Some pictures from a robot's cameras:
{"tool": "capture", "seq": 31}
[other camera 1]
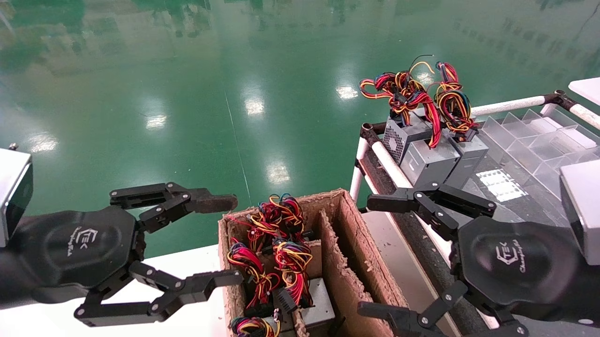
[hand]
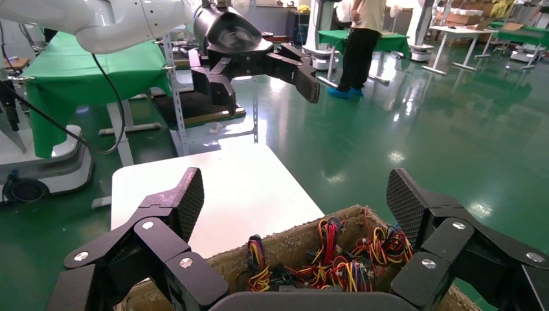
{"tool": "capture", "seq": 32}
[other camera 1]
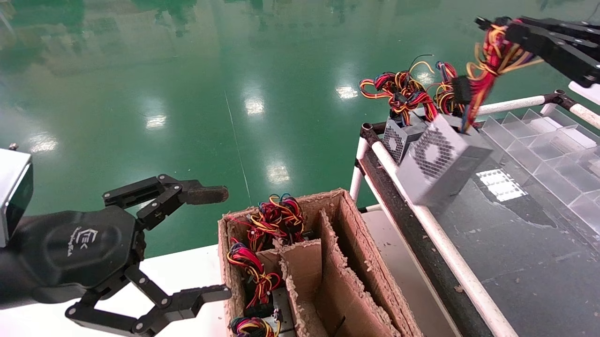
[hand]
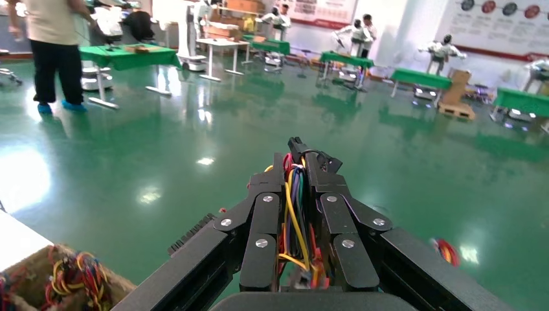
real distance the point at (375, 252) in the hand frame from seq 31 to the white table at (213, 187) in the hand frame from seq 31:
61 centimeters
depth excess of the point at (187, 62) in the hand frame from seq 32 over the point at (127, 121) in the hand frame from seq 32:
197 centimeters
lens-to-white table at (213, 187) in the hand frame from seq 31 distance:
91 centimeters
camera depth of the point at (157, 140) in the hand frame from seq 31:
225 centimeters
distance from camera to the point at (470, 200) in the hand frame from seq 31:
180 centimeters
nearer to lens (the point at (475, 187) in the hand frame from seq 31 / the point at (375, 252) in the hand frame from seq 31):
the point at (375, 252) in the hand frame from seq 31
